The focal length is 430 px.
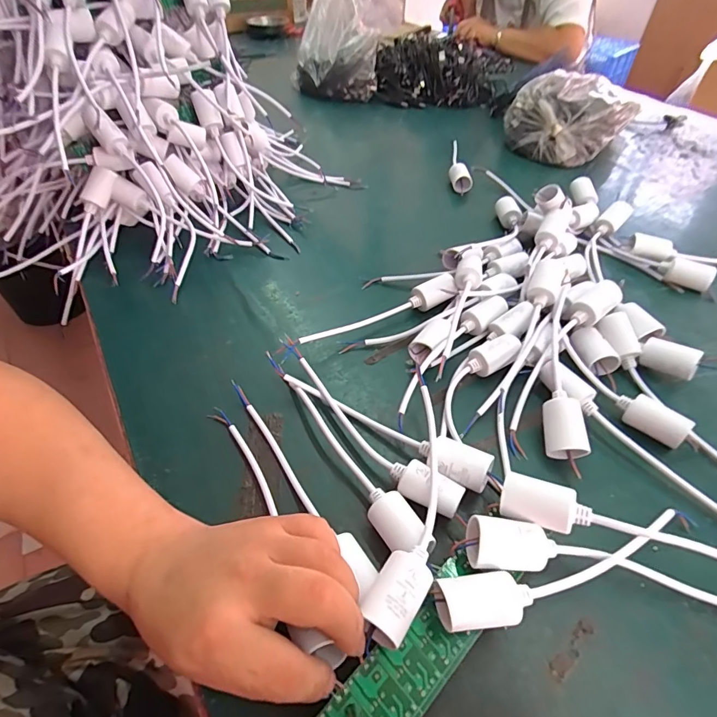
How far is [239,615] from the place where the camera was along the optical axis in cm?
20.7

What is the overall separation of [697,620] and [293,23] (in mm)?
1885

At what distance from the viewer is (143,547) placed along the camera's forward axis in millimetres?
251

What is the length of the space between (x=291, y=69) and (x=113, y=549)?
116.0 centimetres

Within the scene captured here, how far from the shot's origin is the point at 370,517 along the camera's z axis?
30.0cm

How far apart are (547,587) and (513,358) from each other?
0.198 meters

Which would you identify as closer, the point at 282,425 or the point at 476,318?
the point at 282,425

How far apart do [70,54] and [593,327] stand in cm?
61.5

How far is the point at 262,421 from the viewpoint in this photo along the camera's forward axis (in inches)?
14.55

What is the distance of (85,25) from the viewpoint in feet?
1.646

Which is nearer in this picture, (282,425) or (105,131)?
(282,425)

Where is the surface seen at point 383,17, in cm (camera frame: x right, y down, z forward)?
(6.1, -82.3, 104.8)

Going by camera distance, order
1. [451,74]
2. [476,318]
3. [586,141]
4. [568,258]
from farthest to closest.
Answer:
[451,74]
[586,141]
[568,258]
[476,318]

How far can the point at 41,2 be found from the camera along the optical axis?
0.470 metres

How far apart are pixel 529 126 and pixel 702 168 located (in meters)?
0.307

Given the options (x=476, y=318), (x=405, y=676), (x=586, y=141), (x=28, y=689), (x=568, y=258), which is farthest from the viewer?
(x=586, y=141)

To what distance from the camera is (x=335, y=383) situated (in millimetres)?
401

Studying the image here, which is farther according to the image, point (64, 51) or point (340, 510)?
point (64, 51)

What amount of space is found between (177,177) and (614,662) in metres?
0.643

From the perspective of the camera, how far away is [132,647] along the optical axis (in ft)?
1.167

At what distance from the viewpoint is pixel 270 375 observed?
0.408 meters

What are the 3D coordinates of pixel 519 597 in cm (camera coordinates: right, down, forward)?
(9.4, 14.0, 25.4)

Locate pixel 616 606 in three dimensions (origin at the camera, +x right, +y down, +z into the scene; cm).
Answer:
(16.6, 15.9, 27.8)
